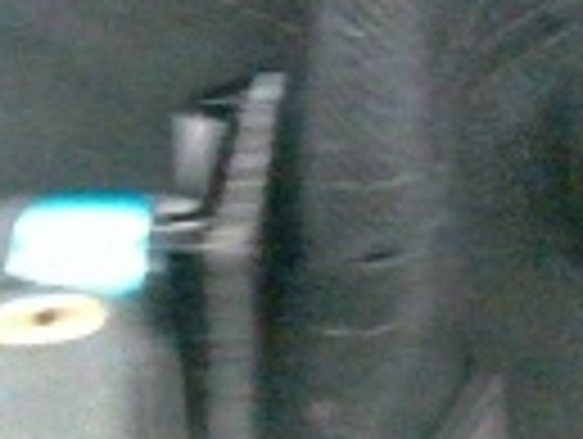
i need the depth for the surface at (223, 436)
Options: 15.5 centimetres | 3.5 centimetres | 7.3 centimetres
7.3 centimetres
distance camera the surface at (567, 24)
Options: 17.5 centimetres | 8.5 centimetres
8.5 centimetres
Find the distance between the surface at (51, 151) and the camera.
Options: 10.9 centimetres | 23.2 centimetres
10.9 centimetres
